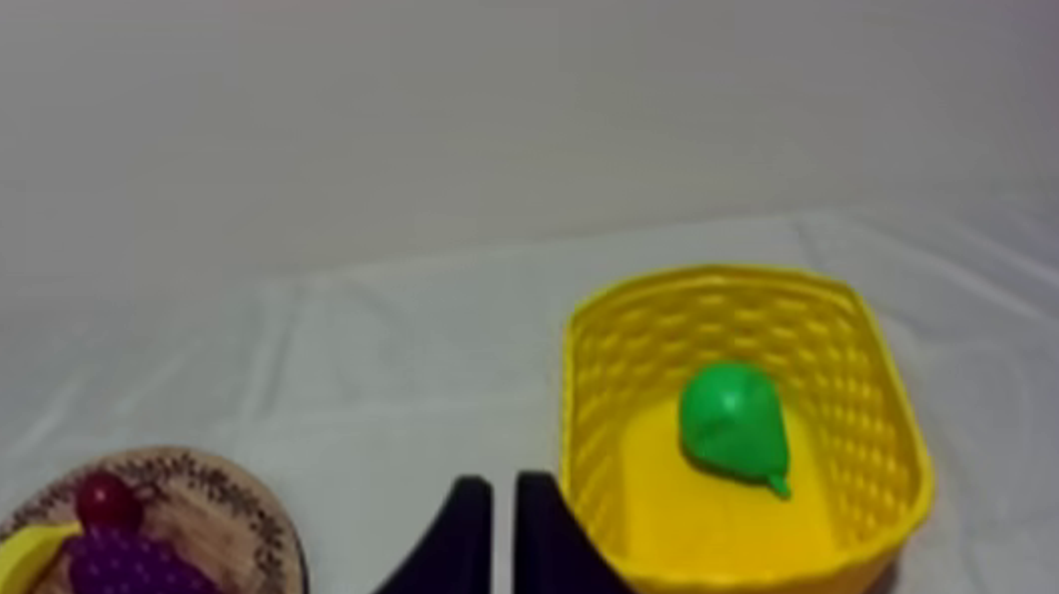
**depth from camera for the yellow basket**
0.306 m

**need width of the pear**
0.063 m

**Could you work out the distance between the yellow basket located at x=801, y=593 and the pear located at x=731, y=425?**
0.142 m

